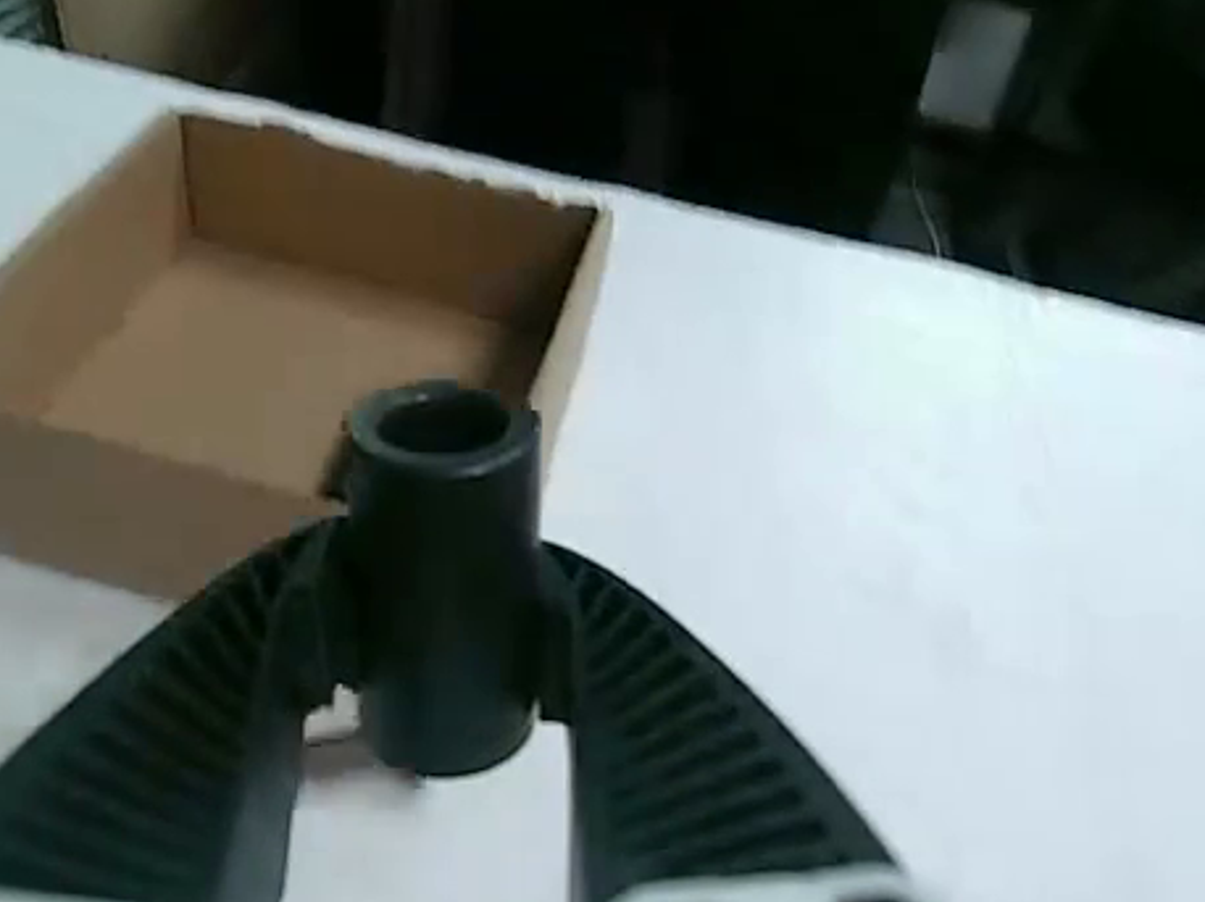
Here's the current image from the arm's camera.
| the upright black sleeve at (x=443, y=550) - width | 2.2 centimetres |
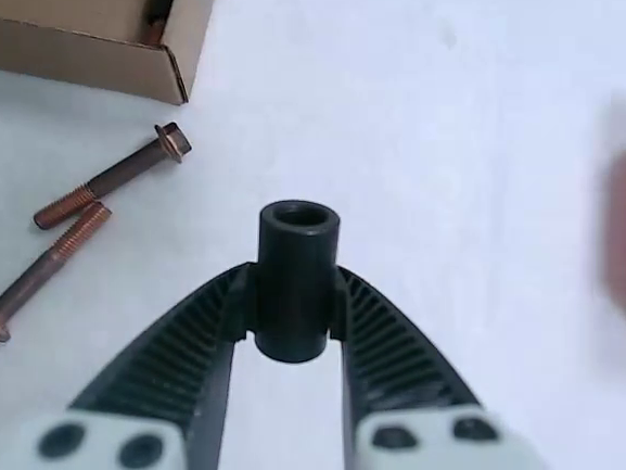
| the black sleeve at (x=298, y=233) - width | 2.1 centimetres |
